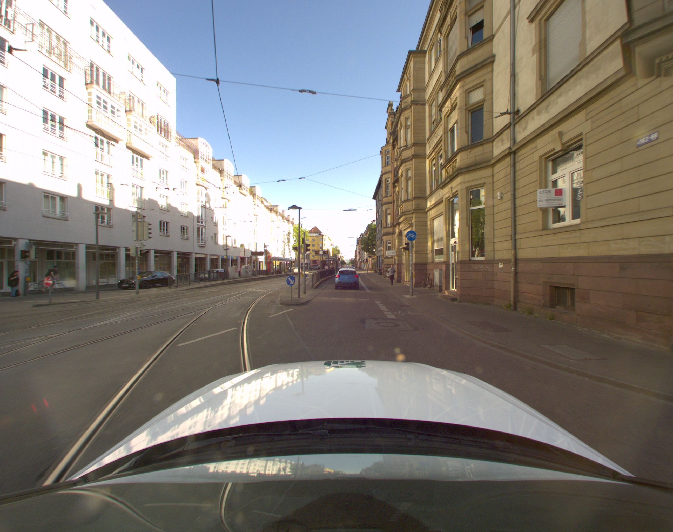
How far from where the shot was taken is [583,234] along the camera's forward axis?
6196 millimetres

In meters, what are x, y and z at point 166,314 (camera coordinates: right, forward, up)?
(-5.15, 7.41, -1.45)

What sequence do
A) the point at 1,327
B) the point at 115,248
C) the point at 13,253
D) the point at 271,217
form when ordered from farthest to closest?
the point at 271,217 > the point at 115,248 > the point at 13,253 > the point at 1,327

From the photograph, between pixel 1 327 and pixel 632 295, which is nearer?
pixel 632 295

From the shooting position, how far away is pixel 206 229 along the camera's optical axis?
115 feet

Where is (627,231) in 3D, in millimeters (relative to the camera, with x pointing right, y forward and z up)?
(5943, 5224, 671)

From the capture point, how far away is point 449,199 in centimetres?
1223

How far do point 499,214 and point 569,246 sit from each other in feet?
10.4

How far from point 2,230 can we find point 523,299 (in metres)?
26.3

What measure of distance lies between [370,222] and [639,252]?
2590 inches

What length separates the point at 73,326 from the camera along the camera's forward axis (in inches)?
231

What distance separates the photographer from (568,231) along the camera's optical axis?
6613 millimetres

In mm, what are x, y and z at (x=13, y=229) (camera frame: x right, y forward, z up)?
(-19424, 14905, 2022)

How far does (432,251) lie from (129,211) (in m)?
26.4

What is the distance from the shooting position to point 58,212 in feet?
56.9

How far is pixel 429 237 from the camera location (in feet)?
58.3

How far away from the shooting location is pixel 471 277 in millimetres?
10239

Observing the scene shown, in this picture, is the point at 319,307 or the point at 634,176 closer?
the point at 634,176

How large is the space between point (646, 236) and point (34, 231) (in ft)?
90.7

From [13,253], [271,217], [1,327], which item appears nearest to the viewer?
[1,327]

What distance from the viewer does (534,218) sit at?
25.5ft

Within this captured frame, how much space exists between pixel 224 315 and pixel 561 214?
389 inches

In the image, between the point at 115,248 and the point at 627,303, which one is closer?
the point at 627,303
